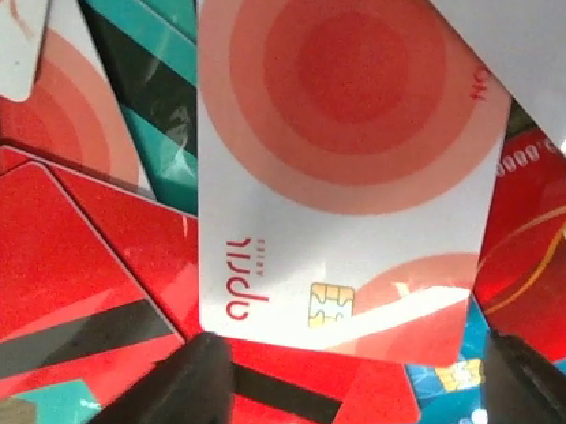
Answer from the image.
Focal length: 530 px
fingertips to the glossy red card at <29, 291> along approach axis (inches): 1
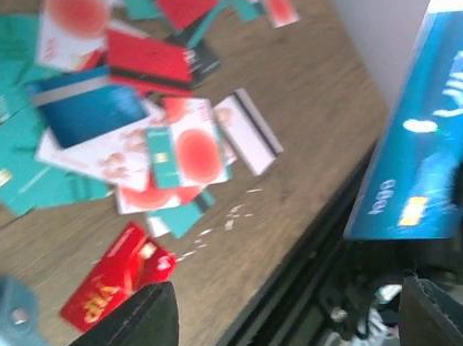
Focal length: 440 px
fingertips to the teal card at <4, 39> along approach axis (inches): 10
